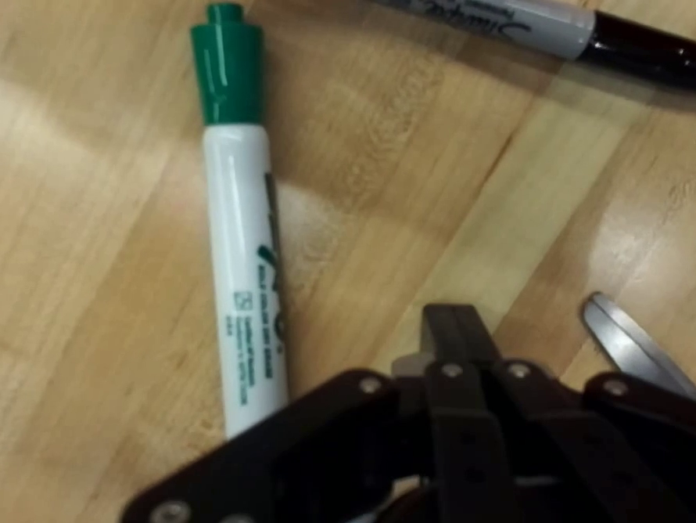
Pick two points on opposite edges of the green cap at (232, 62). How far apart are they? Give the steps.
True size ~ 1.6 cm
Endpoints: (196, 64), (263, 62)
Apparent size = sqrt((263 - 196)**2 + (64 - 62)**2) = 67 px
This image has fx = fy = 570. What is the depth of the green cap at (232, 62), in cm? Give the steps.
Distance = focal length * true size / apparent size = 570 * 1.6 / 67 = 13.6 cm
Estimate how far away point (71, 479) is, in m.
0.173
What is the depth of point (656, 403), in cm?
11.4
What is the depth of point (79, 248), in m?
0.160
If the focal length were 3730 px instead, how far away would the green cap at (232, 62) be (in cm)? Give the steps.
Distance = focal length * true size / apparent size = 3730 * 1.6 / 67 = 89.1 cm
